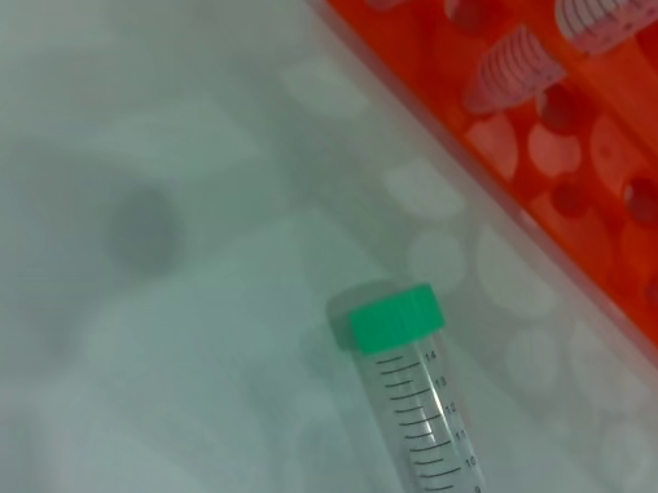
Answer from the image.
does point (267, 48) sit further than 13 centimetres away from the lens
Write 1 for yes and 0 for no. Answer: 1
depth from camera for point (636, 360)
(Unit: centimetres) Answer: It's roughly 22.2 centimetres from the lens.
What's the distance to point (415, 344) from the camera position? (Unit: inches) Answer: Its depth is about 7.4 inches.
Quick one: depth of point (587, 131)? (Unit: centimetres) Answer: That's 21.7 centimetres.
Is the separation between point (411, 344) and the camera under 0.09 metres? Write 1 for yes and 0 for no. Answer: 0
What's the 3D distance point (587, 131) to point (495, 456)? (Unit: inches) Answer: It's about 3.6 inches.
